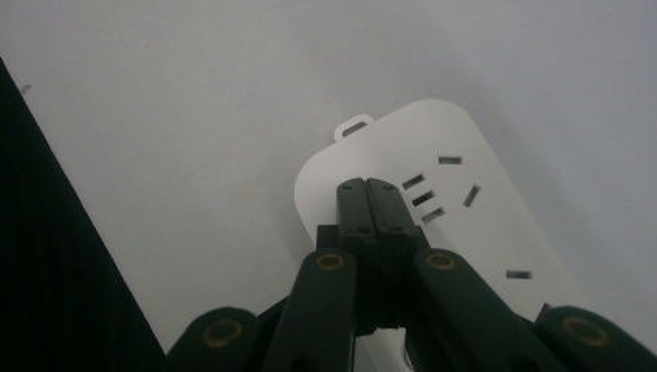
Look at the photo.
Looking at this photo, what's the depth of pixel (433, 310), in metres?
about 0.062 metres
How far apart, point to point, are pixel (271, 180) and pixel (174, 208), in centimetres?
about 4.5 centimetres
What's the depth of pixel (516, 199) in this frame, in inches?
about 4.2 inches
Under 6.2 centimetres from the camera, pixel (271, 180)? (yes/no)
no
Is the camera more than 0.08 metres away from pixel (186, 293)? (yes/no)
yes
